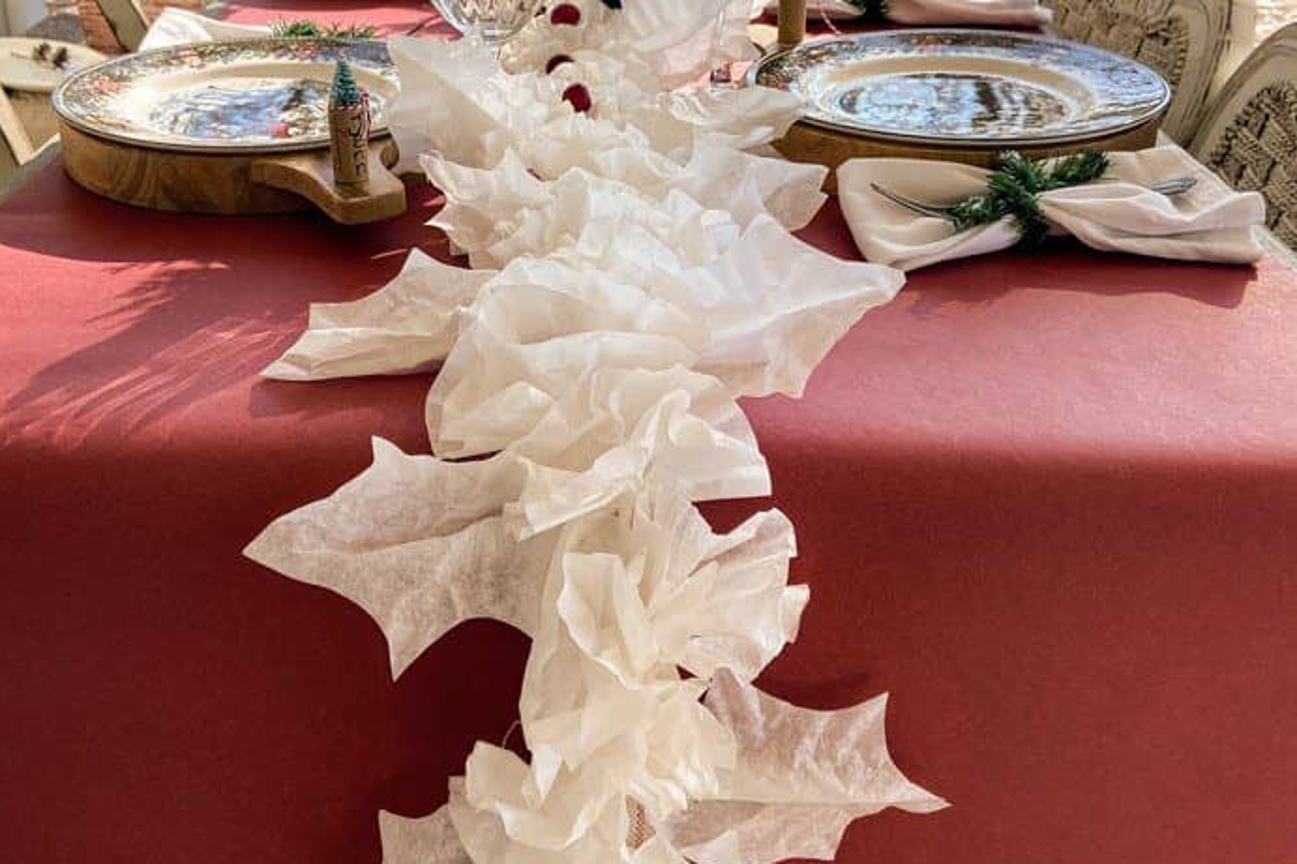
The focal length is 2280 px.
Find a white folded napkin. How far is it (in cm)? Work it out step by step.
Location: (1065, 208)
Endpoints: (840, 205), (1264, 212)
Size in pixels = sqrt((1264 - 840)**2 + (212 - 205)**2) = 424 px
Actual size ~ 27.9 cm
Depth = focal length * actual size / size in pixels = 2280 * 27.9 / 424 = 150.0 cm
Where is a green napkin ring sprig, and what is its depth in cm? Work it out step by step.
Location: (1024, 193)
Endpoints: (953, 223), (1106, 158)
Size in pixels = sqrt((1106 - 953)**2 + (223 - 158)**2) = 166 px
Actual size ~ 11.1 cm
Depth = focal length * actual size / size in pixels = 2280 * 11.1 / 166 = 152.5 cm
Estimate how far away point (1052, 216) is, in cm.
150.1
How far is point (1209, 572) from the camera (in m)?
1.293
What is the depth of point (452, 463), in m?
1.273
